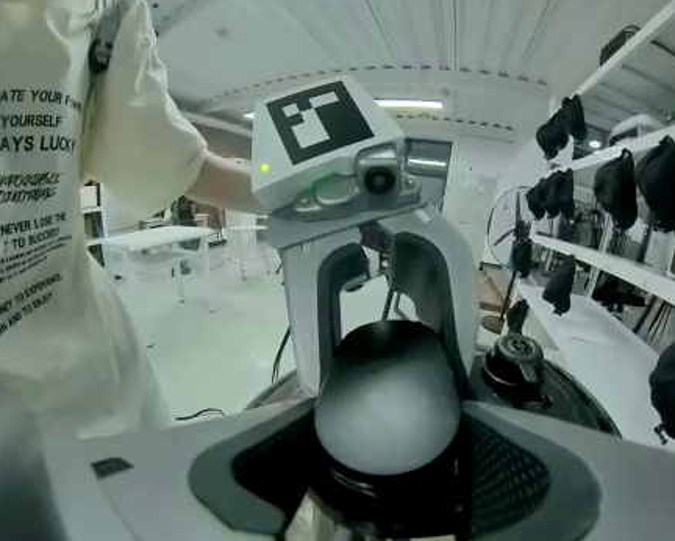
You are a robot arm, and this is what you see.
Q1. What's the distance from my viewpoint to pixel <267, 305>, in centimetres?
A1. 249.6

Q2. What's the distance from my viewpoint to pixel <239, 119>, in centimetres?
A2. 452.6

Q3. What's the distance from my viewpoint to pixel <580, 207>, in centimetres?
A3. 291.5

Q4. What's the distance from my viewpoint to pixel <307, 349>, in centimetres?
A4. 12.0

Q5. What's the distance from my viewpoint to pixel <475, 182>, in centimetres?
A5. 368.7

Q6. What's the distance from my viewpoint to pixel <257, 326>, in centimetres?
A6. 209.2

